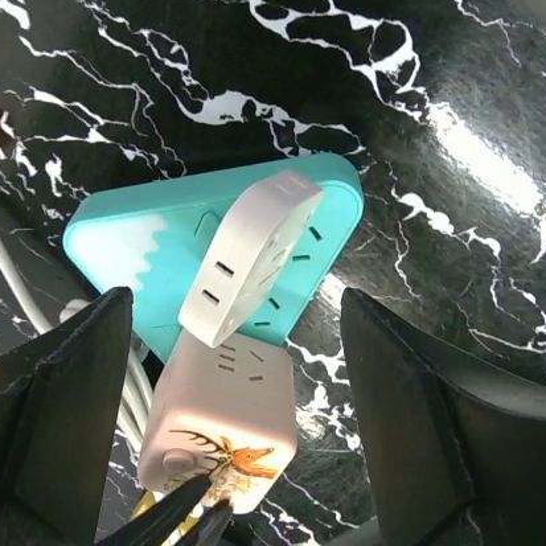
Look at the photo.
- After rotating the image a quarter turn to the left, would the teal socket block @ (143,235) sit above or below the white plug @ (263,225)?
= below
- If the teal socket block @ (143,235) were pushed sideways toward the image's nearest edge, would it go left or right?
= left
